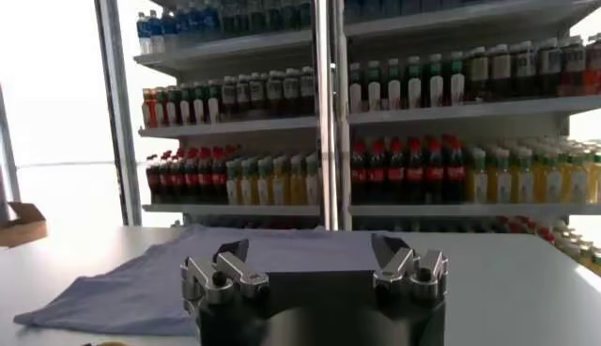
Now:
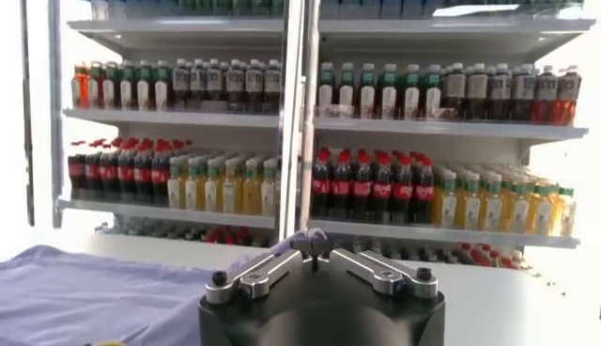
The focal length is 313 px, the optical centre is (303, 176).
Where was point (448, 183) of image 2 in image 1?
[478, 162]
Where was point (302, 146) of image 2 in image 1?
[339, 140]
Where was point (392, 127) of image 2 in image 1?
[419, 115]
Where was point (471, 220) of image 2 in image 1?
[504, 194]
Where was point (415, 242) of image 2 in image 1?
[452, 218]
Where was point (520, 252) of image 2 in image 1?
[564, 221]
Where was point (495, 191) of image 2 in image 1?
[526, 165]
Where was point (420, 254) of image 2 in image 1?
[458, 230]
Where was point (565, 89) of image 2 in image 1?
[595, 58]
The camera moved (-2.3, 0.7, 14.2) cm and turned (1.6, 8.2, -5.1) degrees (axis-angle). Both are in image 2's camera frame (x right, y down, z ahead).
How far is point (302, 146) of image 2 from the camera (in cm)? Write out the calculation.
Same point in image 1: (339, 140)
Lens distortion: small
With the camera's turn undone = (339, 140) rotated by (-1.6, -8.2, 5.1) degrees = (297, 150)
Shift in x = 297 - 302 = -5 px, too small to triangulate
Depth by eye ≈ 102.6 cm
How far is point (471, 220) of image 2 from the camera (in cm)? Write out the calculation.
Same point in image 1: (504, 194)
Lens distortion: small
With the camera's turn undone = (504, 194) rotated by (-1.6, -8.2, 5.1) degrees = (444, 216)
Shift in x = 444 - 471 = -27 px
Pixels from centre = 444 - 303 = 141 px
Depth = (focal length × move right - pixels from centre × move ahead) / shift = (313 × (-2.3) - 141 × 14.2) / (-27) = (-719.9 - 2002.2) / (-27) = -2722.1 / (-27) = 100.8 cm
